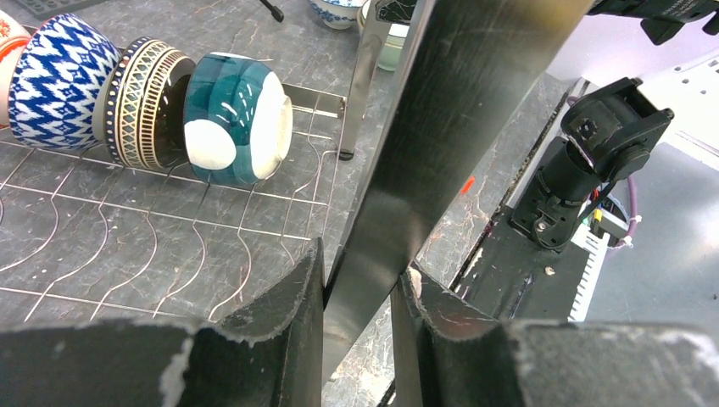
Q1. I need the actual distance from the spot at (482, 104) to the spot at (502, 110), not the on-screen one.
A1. ~0.004m

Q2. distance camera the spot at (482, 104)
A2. ~0.067m

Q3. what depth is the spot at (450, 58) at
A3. ~0.061m

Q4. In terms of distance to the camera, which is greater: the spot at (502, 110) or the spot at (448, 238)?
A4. the spot at (448, 238)

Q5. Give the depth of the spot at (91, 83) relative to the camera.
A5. ~0.281m

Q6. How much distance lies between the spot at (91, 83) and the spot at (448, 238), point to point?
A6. ~0.355m

